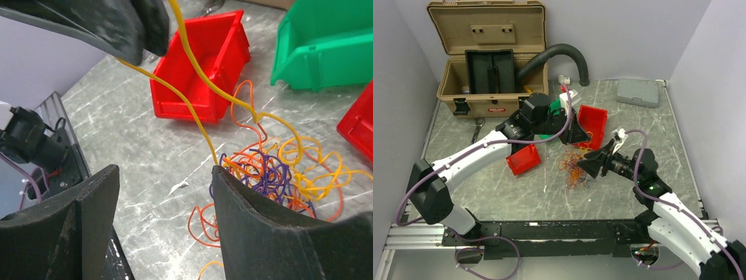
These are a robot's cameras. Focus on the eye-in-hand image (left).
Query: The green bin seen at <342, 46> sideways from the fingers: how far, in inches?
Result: 7.4 in to the right
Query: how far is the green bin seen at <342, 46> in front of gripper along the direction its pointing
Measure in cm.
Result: about 17.1 cm
